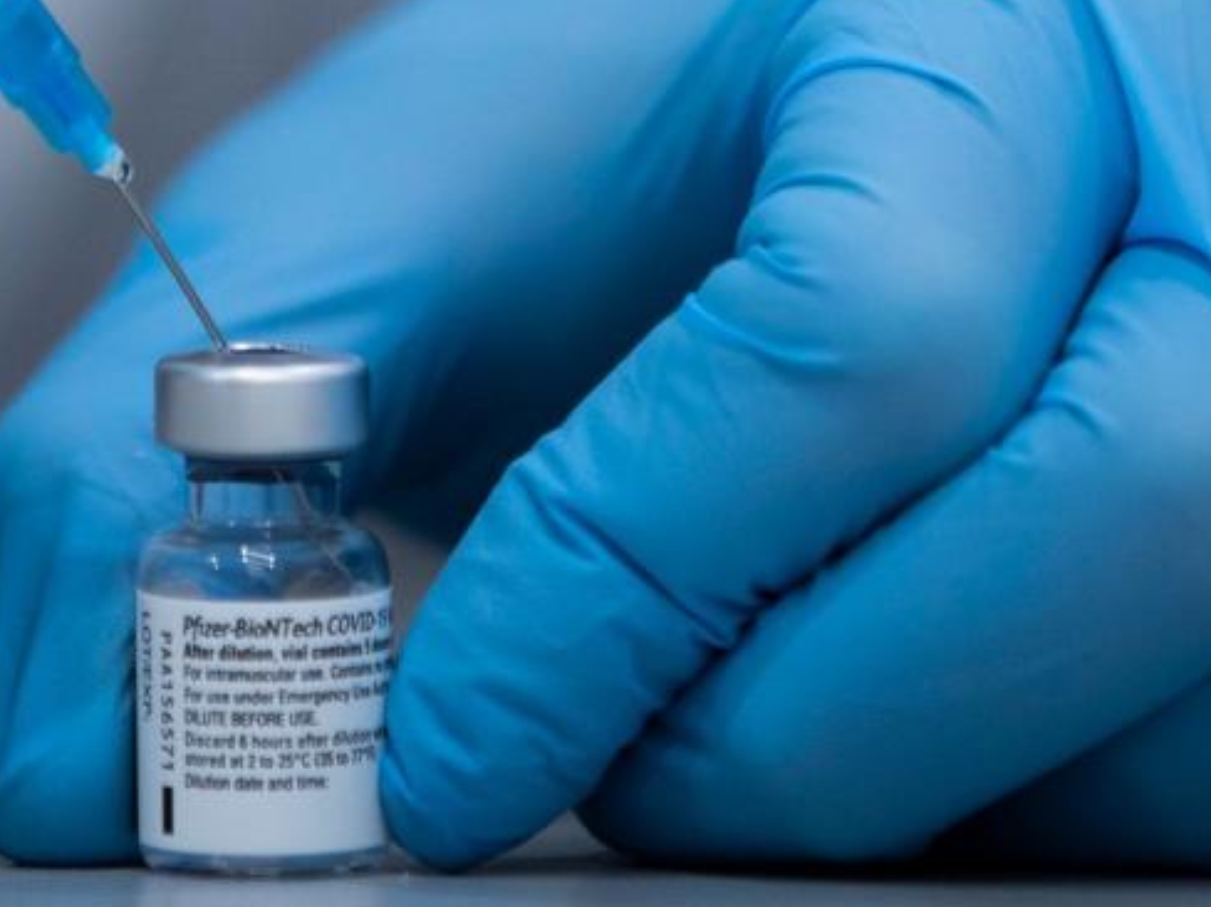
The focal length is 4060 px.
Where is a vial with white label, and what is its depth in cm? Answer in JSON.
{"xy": [258, 623], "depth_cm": 25.1}
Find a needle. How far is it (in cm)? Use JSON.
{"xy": [169, 261], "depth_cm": 27.4}
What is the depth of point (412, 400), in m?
0.291
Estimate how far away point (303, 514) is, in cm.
26.0
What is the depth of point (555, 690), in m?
0.257
